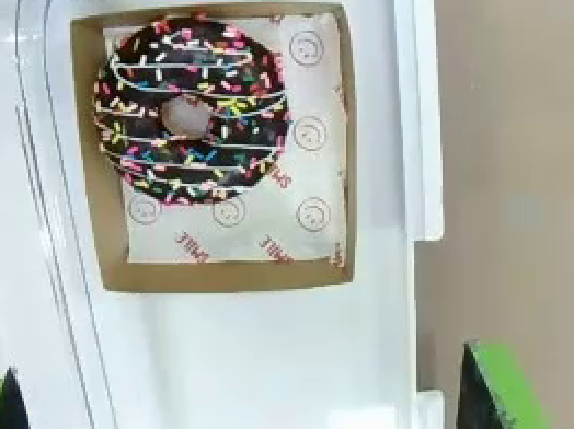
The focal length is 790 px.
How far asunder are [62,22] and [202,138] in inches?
3.61

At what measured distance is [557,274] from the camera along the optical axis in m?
0.446

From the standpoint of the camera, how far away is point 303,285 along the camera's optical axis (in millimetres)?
405

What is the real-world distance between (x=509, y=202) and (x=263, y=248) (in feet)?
0.451

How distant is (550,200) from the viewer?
1.404 feet

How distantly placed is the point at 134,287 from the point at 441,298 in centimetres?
17.3

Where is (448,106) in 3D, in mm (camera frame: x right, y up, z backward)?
(85, 55, -406)

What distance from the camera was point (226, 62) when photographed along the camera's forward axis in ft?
1.156

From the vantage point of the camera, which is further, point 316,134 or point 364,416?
point 364,416

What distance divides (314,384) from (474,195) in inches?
5.62

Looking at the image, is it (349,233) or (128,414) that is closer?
(349,233)

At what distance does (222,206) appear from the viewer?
39.9 cm

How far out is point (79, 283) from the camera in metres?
0.435

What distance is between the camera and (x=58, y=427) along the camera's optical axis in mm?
476

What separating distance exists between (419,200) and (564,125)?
0.306 ft

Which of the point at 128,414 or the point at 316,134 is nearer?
the point at 316,134

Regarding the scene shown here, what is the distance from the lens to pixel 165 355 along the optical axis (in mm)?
453

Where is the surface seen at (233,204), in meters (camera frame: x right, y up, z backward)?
(-0.027, 0.005, -0.399)

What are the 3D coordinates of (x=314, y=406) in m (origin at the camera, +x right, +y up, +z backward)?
(0.017, -0.115, -0.466)

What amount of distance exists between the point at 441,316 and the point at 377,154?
11.3cm

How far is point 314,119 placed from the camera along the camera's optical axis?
1.264ft
